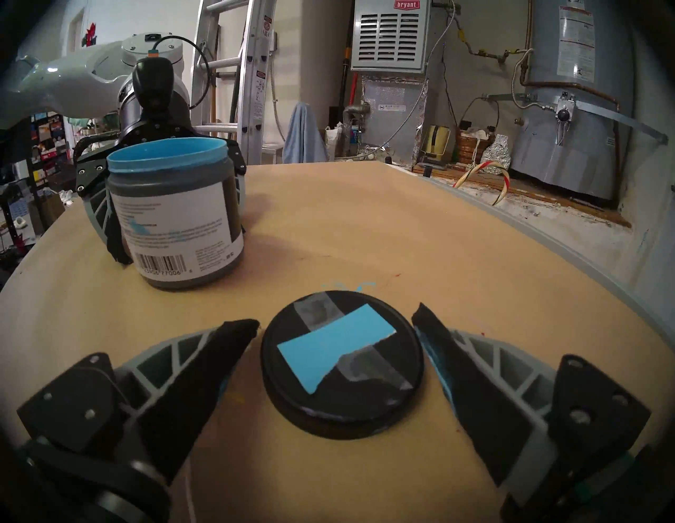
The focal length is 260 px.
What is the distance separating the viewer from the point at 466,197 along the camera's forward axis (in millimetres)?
301

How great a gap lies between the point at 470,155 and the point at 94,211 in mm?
1609

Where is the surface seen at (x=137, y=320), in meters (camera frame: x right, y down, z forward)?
(-0.108, 0.036, 0.128)

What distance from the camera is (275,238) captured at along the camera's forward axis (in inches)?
8.37

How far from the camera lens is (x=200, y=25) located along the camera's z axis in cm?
103.5

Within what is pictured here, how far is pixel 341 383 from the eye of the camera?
96mm

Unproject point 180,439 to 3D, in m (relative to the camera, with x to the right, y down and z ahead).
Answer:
(-0.044, 0.052, 0.063)

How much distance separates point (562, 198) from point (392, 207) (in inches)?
50.97

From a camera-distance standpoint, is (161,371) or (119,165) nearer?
(161,371)

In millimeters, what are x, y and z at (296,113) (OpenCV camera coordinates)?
(-165, -632, 1093)

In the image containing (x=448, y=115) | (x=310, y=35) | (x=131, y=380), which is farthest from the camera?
(x=448, y=115)

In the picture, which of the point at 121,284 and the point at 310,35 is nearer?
the point at 121,284

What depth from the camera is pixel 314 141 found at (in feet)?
3.768

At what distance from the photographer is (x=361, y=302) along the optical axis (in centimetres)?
13.4

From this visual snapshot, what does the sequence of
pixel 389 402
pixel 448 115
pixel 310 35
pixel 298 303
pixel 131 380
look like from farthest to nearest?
pixel 448 115, pixel 310 35, pixel 298 303, pixel 389 402, pixel 131 380

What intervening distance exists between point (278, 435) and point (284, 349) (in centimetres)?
3.3

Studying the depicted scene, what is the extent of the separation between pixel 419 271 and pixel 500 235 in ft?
0.373

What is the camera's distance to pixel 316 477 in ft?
0.250

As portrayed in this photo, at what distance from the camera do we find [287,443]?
0.280 ft

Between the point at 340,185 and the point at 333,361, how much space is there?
10.58 inches

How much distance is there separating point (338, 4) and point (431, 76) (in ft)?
2.490

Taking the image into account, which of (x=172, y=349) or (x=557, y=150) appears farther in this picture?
(x=557, y=150)

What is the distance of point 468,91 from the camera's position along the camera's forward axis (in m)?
1.521
